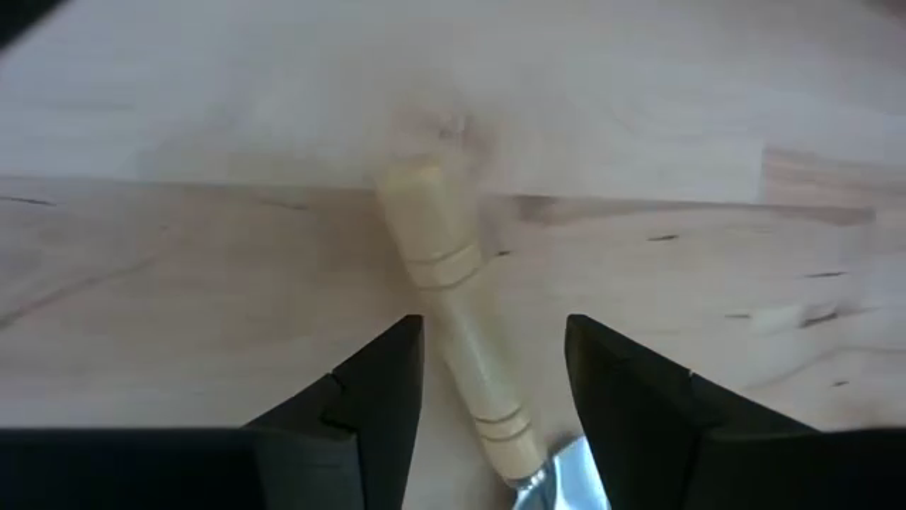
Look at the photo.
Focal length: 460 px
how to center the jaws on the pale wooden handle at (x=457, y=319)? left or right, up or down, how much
1 cm to the left, 0 cm up.
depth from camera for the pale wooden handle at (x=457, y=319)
Approximately 12 cm.
